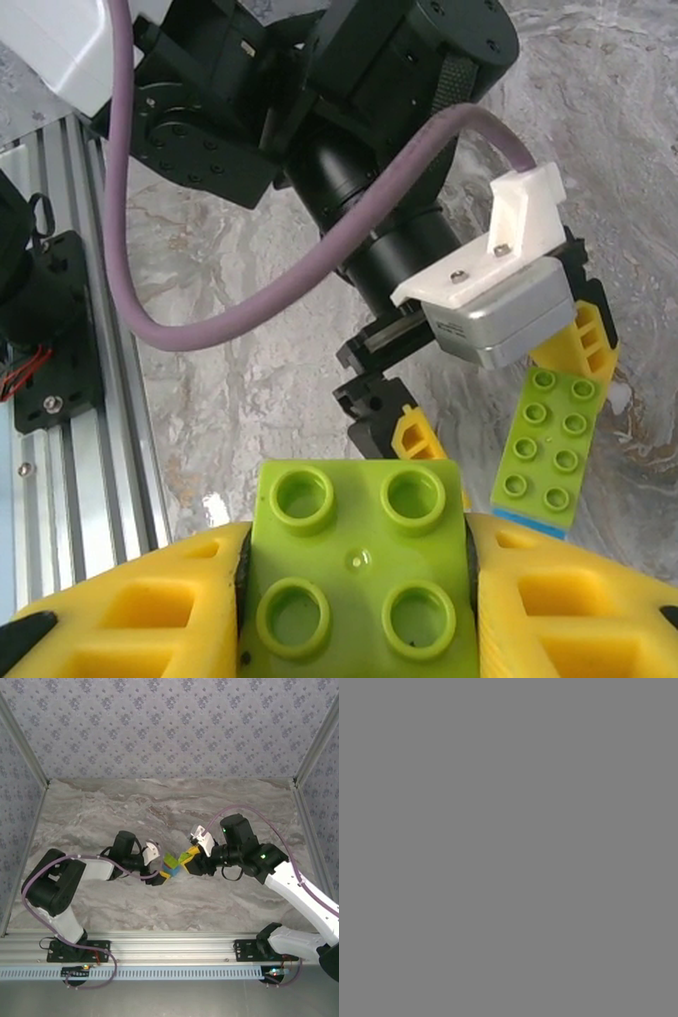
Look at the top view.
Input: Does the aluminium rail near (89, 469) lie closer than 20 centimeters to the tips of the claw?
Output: no
